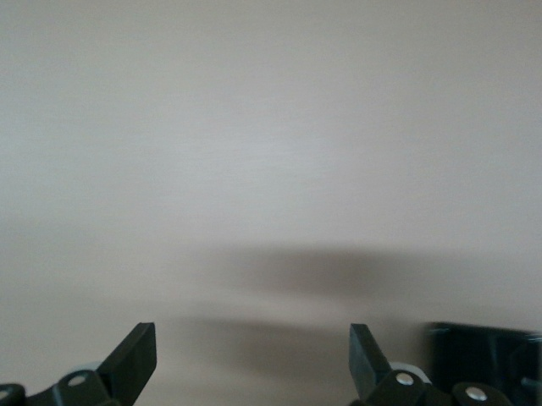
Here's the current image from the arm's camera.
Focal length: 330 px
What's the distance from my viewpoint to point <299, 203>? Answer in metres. About 0.235m.
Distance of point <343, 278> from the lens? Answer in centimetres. About 23.2cm.
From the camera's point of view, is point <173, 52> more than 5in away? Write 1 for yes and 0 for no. 1
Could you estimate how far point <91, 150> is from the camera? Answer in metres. About 0.248m.
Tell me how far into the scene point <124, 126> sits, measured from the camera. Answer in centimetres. About 24.6cm.
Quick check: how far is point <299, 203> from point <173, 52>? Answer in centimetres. About 14.7cm.
